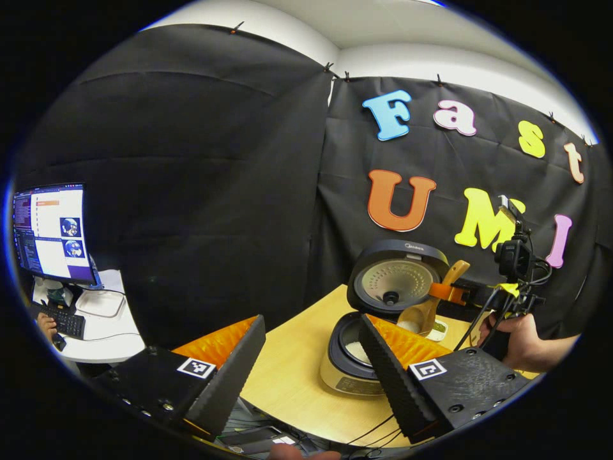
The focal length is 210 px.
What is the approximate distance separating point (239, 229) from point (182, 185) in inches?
11.55

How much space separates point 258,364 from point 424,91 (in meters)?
1.45

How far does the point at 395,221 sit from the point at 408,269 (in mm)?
566

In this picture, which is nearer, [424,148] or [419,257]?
[419,257]

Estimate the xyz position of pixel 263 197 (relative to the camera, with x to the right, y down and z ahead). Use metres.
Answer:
(-0.176, -0.148, 0.806)

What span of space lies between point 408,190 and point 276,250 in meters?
0.69

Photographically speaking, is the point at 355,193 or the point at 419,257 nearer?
the point at 419,257

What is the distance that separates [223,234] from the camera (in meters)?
0.72

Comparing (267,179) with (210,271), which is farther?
(267,179)

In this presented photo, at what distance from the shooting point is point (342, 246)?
3.330 ft

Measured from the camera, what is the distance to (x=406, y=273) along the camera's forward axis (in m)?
0.38

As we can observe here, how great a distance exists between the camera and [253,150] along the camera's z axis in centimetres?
71.6

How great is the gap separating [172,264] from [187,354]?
0.67 m

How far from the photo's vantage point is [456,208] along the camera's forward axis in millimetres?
729

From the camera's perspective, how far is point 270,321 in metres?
0.98

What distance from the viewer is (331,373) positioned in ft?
1.00

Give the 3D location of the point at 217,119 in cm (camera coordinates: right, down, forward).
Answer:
(-32.1, -44.1, 57.0)

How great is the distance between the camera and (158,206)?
0.53 m

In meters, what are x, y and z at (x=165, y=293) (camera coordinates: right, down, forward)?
(-0.526, 0.260, 0.584)

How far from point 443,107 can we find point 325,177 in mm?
776

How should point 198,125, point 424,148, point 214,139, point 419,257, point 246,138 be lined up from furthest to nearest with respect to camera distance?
point 424,148 > point 246,138 > point 214,139 > point 198,125 > point 419,257

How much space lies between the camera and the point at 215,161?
0.62m

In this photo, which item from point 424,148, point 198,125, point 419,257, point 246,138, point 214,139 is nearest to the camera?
point 419,257
